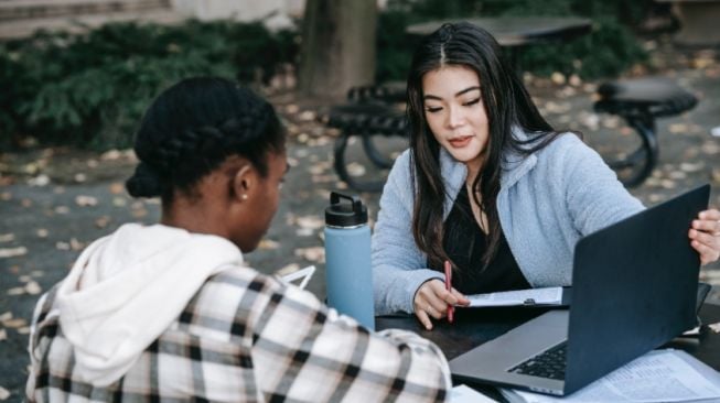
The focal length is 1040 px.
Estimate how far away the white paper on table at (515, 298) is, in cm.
229.7
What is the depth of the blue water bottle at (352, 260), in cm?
206.2
